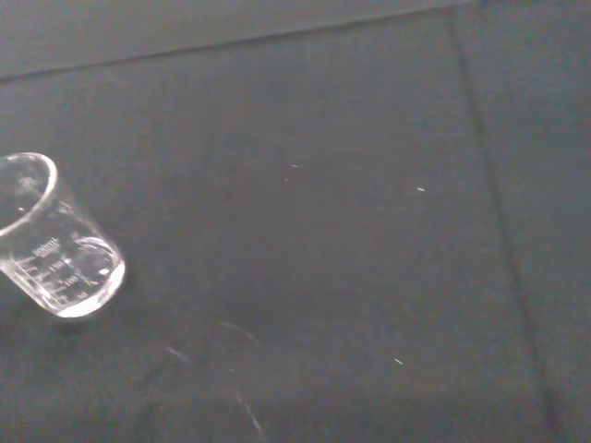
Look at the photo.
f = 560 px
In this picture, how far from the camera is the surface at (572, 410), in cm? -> Approx. 29.4 cm.
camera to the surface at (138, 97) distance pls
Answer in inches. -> Approx. 21.1 in.
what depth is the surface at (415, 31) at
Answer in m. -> Approx. 0.518 m.
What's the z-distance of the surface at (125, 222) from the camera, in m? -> Approx. 0.440 m.
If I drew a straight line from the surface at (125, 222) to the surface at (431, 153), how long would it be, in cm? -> Approx. 24.1 cm.
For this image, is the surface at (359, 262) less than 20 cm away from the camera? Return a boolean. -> False
